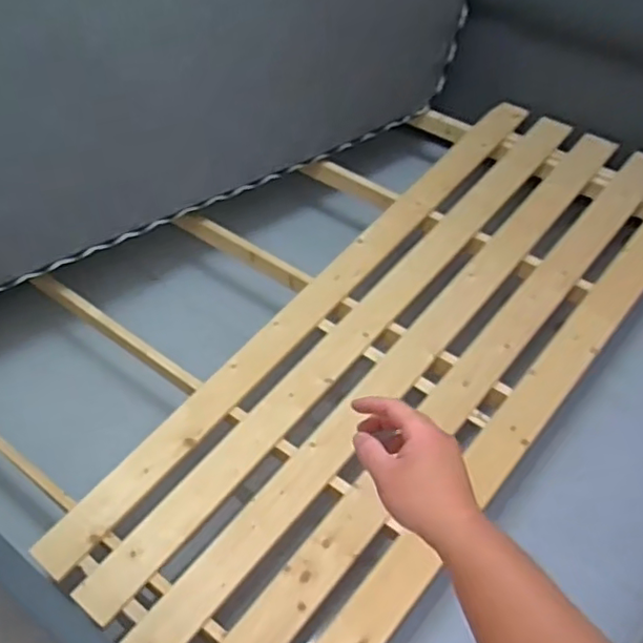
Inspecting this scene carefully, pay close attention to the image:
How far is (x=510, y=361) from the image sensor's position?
1.575m

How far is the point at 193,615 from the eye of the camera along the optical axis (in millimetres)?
1118

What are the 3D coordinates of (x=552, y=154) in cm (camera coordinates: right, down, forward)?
(62.4, -45.3, 210.9)

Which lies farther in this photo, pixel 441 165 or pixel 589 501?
pixel 441 165

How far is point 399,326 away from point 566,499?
613mm

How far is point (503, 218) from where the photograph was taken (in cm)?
192.1

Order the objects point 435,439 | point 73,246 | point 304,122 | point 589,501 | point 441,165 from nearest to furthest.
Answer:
point 435,439 < point 73,246 < point 589,501 < point 304,122 < point 441,165

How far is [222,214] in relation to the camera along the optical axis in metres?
2.039

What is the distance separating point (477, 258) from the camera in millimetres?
1813

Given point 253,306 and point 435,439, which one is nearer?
point 435,439

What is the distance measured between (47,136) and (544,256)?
4.186 ft

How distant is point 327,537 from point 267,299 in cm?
88.8

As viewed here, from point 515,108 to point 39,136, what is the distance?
4.716 ft

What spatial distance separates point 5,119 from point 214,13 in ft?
1.871

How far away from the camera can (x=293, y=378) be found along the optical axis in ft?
4.979

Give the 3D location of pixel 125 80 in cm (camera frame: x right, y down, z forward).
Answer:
(-46.0, -53.6, 146.0)

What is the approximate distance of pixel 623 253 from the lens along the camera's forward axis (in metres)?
1.846

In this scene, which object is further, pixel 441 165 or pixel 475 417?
pixel 441 165

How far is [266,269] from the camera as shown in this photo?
1.766m

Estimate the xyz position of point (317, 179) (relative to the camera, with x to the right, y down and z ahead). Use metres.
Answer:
(-0.041, -0.404, 1.995)

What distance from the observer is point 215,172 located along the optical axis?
1.746m

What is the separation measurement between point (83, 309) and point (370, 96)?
1037mm

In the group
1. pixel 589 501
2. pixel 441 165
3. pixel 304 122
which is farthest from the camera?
pixel 441 165
